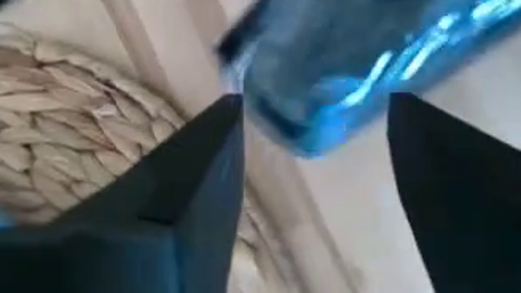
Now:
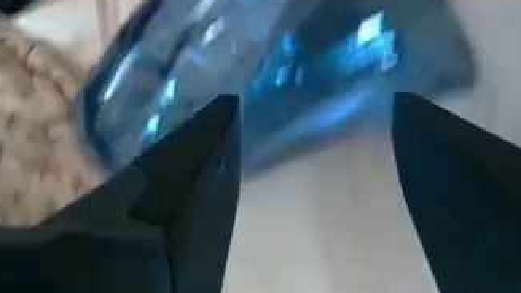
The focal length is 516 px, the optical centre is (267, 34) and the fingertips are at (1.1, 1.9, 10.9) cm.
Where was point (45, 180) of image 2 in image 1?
[100, 160]
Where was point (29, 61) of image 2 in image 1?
[38, 55]
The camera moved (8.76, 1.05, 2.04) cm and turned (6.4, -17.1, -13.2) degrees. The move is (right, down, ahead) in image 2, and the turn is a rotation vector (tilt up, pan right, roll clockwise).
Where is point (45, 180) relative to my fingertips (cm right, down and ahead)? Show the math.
Match in image 1: (100, 160)
Lens distortion: small
With the camera's turn undone = (100, 160) rotated by (-6.4, 17.1, 13.2) degrees = (226, 190)
Disparity in x = 226 - 45 = 181 px
Pixels from centre = 226 - 267 = -41 px
Depth = (focal length · move right - pixels from centre · move ahead) / disparity = (516 · 8.76 - (-41) · 2.04) / 181 = (4520.16 - (-83.64)) / 181 = 4603.8 / 181 = 25.4 cm
Right of the camera = (x - centre x) · depth / focal length = (45 - 267) · 25.4 / 516 = -10.9 cm
Down from the camera = (y - centre y) · depth / focal length = (180 - 34) · 25.4 / 516 = 7.2 cm
From the fingertips = (right, down, depth) - fingertips = (-10.9, 7.2, 25.4) - (1.1, 1.9, 10.9) = (-12.0, 5.3, 14.5) cm
Between the fingers? no
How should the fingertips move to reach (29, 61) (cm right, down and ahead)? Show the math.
Match in image 1: (38, 55)
Lens distortion: small
With the camera's turn undone = (38, 55) rotated by (-6.4, 17.1, 13.2) degrees = (198, 77)
Disparity in x = 198 - 29 = 169 px
Pixels from centre = 198 - 267 = -69 px
Depth = (focal length · move right - pixels from centre · move ahead) / disparity = (516 · 8.76 - (-69) · 2.04) / 169 = (4520.16 - (-140.76)) / 169 = 4660.92 / 169 = 27.6 cm
Right of the camera = (x - centre x) · depth / focal length = (29 - 267) · 27.6 / 516 = -12.7 cm
Down from the camera = (y - centre y) · depth / focal length = (61 - 34) · 27.6 / 516 = 1.4 cm
From the fingertips = (right, down, depth) - fingertips = (-12.7, 1.4, 27.6) - (1.1, 1.9, 10.9) = (-13.8, -0.5, 16.7) cm
Between the fingers? no
